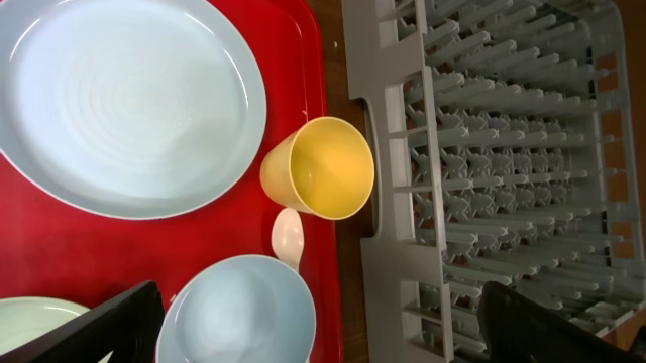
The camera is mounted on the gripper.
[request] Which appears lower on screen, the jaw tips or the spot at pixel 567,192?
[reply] In the camera image, the jaw tips appear lower than the spot at pixel 567,192.
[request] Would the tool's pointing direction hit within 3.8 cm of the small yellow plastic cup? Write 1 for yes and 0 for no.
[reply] 0
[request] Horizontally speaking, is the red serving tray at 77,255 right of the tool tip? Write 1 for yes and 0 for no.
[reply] 0
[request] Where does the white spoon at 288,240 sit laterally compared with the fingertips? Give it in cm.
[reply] Maybe 3.2 cm left.
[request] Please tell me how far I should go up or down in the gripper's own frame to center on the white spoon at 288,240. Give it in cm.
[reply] For the arm to point straight at the white spoon at 288,240, its up/down shift in gripper coordinates is 10.8 cm down.
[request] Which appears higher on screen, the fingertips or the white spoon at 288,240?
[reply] The white spoon at 288,240 is higher in the image.
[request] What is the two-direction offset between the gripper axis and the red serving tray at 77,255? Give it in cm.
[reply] Move the gripper 17.3 cm left and 7.4 cm down.
